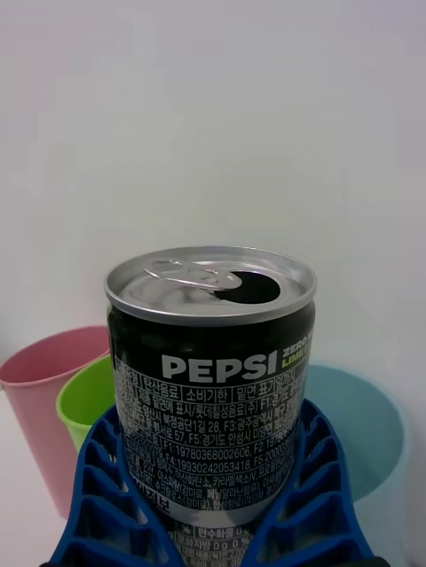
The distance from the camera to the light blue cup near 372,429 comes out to 27.8 cm.
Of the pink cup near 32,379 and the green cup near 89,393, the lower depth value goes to the green cup.
